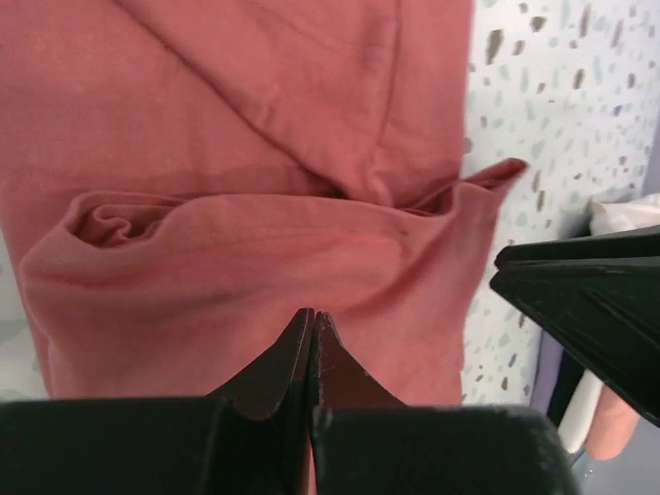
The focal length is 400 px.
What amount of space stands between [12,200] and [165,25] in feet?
0.259

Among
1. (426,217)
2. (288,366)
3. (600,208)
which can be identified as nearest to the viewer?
(288,366)

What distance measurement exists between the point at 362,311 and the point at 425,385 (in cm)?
9.5

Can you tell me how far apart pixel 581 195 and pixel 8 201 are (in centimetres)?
46.7

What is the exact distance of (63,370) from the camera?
0.467ft

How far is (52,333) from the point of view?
0.133 meters

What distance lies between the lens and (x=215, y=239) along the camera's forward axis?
155 millimetres

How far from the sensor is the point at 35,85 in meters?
0.128

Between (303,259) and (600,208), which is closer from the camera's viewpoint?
(303,259)

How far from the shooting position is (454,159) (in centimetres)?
22.9

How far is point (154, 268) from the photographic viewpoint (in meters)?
0.143

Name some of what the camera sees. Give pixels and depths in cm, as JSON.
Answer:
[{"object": "rumpled fold ridge", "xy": [258, 217], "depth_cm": 16.2}]

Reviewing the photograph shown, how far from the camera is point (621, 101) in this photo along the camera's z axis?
42.8cm

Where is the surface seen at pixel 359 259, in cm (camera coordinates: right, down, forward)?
(1.1, 0.4, 19.4)

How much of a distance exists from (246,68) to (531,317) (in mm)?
159

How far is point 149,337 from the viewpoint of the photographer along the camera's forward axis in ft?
0.507

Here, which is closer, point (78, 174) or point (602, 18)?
point (78, 174)

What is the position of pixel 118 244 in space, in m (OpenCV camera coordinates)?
(-0.073, -0.002, 0.133)
